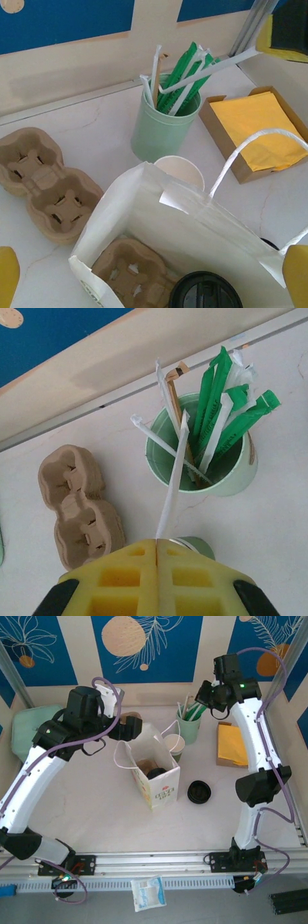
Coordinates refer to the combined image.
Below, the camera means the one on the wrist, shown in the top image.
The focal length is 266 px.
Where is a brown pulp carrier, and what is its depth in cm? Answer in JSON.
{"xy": [132, 269], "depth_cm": 44.3}
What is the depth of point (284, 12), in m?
0.26
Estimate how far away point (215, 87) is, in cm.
72.8
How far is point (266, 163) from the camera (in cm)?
55.2
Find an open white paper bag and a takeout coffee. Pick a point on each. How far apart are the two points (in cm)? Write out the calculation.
Open white paper bag: pixel (199, 226), depth ~ 29.0 cm
Takeout coffee: pixel (206, 302), depth ~ 30.6 cm
Offset across the image ~ 9.4 cm
Depth offset = 30.6 - 29.0 = 1.6 cm
Total distance = sqrt(offset across the image**2 + depth offset**2) = sqrt(9.4**2 + 1.6**2) = 9.5 cm
